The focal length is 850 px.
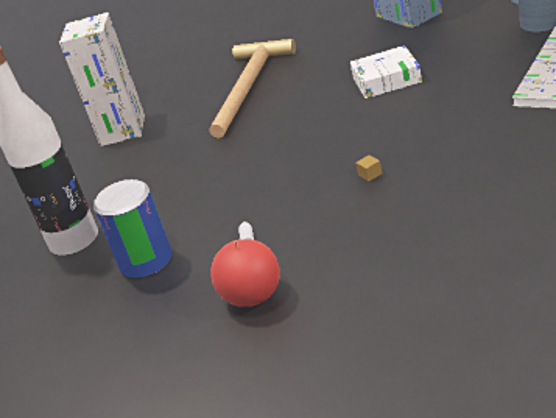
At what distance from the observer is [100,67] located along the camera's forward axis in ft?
4.360

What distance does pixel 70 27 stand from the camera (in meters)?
1.342

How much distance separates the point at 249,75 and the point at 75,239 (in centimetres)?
45.5

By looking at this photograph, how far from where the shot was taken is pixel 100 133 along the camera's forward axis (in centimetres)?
139.6

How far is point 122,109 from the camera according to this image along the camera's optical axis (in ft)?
4.507

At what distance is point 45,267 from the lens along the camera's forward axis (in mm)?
1156

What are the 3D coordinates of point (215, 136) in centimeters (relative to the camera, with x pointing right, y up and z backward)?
(-10.0, 11.4, -133.9)

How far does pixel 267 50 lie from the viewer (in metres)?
1.518

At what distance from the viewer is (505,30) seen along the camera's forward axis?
140.9 cm

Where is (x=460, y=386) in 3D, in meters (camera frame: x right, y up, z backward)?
(0.172, -0.169, -0.842)

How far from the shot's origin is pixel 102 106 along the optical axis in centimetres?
136.8

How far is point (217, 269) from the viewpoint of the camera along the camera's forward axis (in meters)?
0.968

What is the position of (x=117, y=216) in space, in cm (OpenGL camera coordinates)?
(-19.7, -0.9, -102.6)
